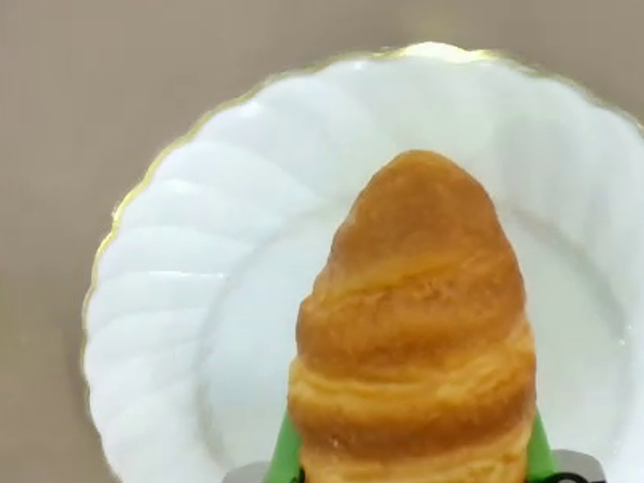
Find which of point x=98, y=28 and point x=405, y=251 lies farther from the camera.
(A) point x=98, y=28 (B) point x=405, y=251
A
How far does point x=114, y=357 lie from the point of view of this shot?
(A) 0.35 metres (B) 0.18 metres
B
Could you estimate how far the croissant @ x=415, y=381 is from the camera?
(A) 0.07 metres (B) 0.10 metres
B
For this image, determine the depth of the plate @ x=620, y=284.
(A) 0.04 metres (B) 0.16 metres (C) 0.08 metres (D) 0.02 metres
B
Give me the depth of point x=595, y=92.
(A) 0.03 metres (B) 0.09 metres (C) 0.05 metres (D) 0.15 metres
D
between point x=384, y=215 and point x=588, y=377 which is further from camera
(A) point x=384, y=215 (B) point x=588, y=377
B
